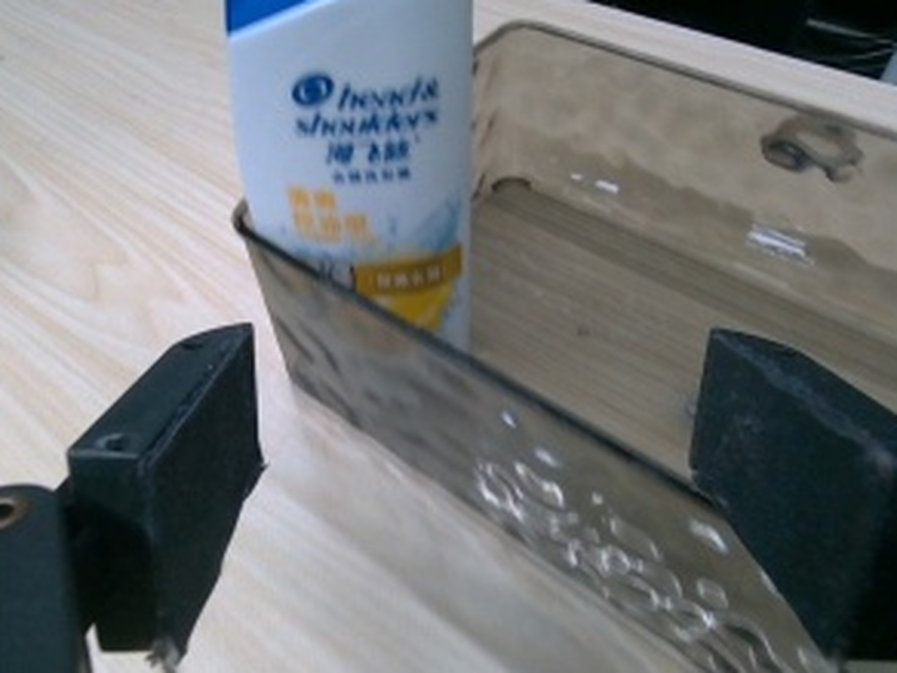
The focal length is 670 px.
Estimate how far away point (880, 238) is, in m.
0.232
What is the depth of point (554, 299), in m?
0.269
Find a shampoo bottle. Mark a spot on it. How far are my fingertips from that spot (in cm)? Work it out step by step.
Where the fingertips would meet: pixel (463, 355), depth ≈ 11.2 cm
Shampoo bottle: pixel (354, 118), depth ≈ 15.4 cm
Ahead = object depth - fingertip depth = 15.4 - 11.2 = 4.2 cm
Right of the fingertips ≈ -2.2 cm
Down from the fingertips ≈ -5.2 cm
Straight-line distance = sqrt(ahead^2 + right^2 + down^2) = sqrt(4.2^2 + (-2.2)^2 + (-5.2)^2) = 7.0 cm
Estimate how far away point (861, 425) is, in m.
0.069
